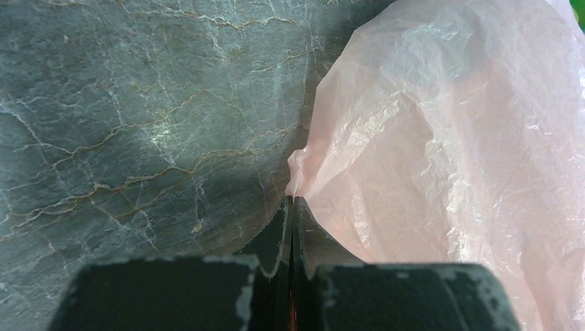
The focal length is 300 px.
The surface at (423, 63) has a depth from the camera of 17.6 cm.
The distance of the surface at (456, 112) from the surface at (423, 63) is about 3.8 cm.
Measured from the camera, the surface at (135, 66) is 10.1 cm away.
